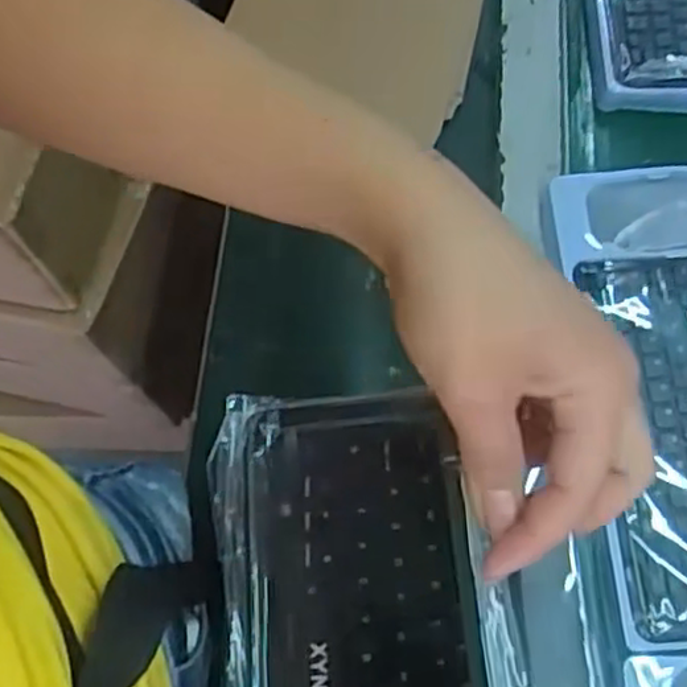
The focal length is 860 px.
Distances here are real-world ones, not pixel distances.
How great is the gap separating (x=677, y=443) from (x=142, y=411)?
72.5cm

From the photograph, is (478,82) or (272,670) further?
(478,82)

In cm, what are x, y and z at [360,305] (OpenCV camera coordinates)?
(1.2, -2.7, 61.9)

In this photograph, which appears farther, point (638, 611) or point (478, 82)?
point (478, 82)

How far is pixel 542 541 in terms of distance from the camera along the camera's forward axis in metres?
0.27

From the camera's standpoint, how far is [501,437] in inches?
10.71

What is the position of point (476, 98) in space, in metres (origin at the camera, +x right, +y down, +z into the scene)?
(0.109, -0.201, 0.692)

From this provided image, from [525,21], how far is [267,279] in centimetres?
32.4

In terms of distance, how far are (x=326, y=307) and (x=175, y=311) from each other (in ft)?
1.39

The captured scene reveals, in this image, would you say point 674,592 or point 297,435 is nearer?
point 297,435

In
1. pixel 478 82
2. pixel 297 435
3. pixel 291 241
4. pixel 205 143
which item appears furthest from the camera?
pixel 478 82

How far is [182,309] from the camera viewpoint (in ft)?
3.29

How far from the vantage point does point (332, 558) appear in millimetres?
430

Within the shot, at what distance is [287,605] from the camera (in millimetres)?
425

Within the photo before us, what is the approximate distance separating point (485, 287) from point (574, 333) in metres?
0.03

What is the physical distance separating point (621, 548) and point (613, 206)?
9.45 inches

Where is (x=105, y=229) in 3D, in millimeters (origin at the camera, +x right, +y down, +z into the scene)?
(-243, -118, 901)

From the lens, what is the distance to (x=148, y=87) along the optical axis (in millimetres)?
286

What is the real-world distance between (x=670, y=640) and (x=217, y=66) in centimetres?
42.0

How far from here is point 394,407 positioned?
45.8 cm

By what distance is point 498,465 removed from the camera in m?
0.28

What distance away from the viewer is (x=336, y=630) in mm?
418

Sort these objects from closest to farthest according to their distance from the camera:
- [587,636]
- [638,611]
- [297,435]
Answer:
[587,636] < [297,435] < [638,611]
